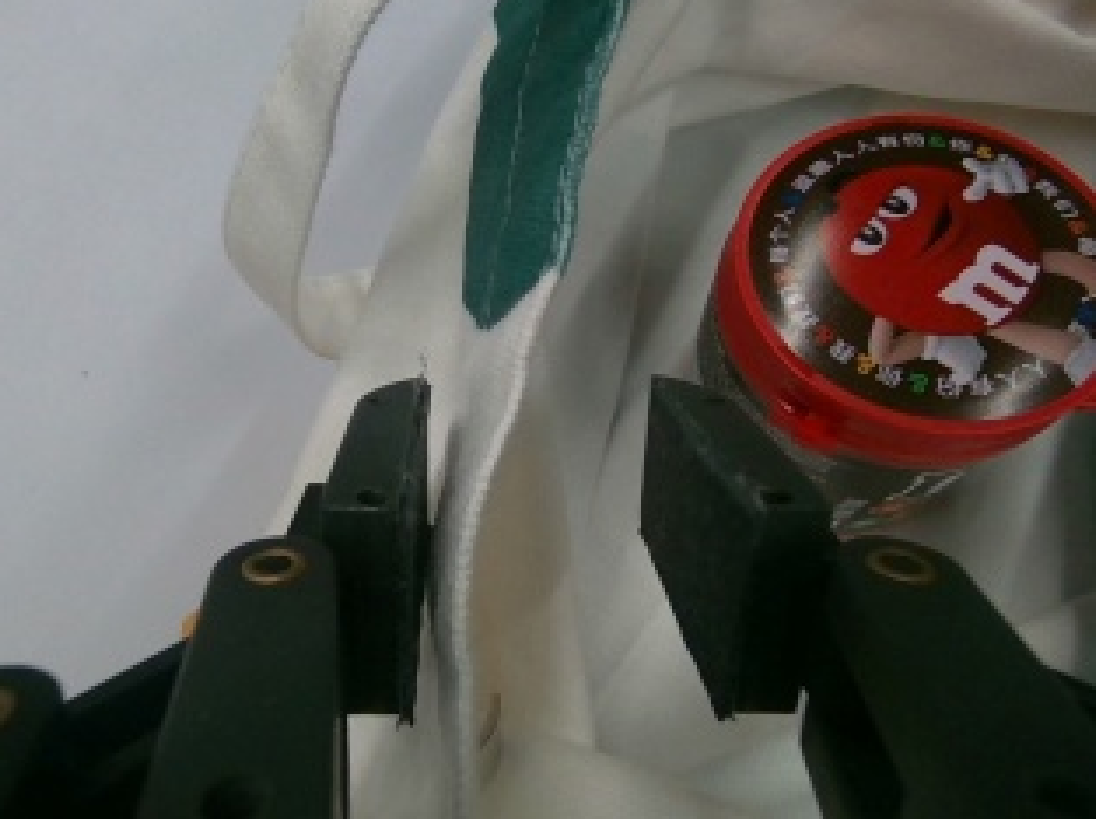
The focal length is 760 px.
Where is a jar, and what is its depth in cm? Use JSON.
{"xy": [919, 323], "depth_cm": 12.1}
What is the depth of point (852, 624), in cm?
6.5
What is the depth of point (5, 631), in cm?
19.9
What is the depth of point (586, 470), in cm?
18.8
